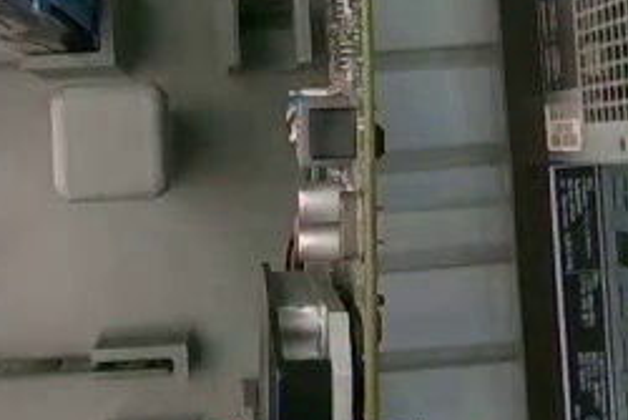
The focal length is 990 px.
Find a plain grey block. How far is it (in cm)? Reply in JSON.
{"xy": [109, 127], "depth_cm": 24.7}
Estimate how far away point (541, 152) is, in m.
0.38
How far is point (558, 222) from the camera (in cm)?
37.9
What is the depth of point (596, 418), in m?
0.38
